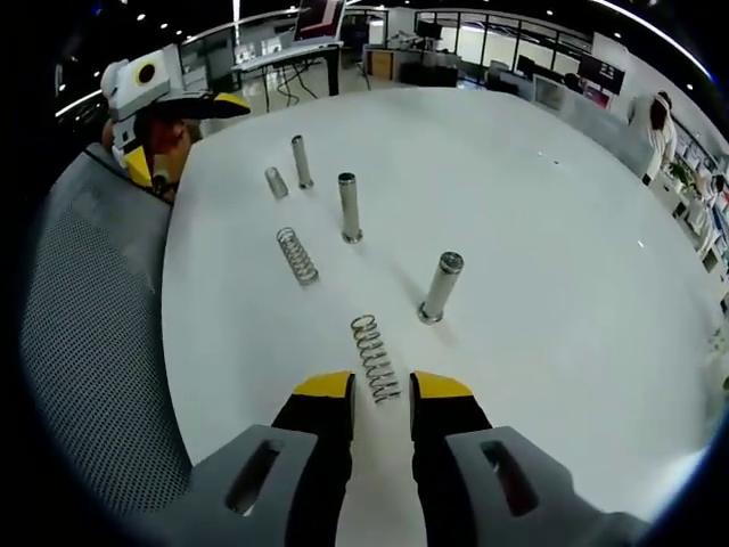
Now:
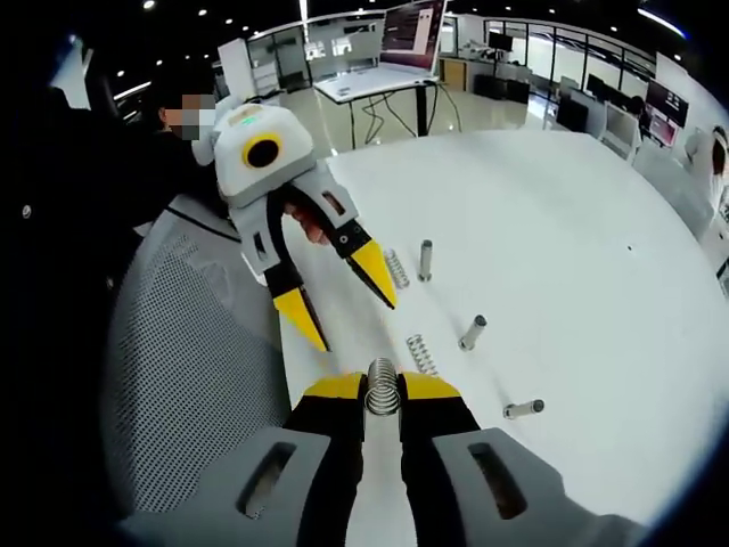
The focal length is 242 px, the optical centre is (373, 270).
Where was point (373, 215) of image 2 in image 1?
[265, 152]
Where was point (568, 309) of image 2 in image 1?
[488, 198]
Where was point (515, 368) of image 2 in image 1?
[425, 252]
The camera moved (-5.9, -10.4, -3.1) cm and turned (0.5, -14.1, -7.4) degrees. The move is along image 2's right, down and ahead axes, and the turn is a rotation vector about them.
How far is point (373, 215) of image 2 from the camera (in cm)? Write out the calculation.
Same point in image 1: (265, 152)
Lens distortion: too large to triangulate
Depth by eye: about 36.5 cm
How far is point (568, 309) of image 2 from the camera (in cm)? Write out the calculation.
Same point in image 1: (488, 198)
Lens distortion: too large to triangulate
Depth by eye: about 22.4 cm
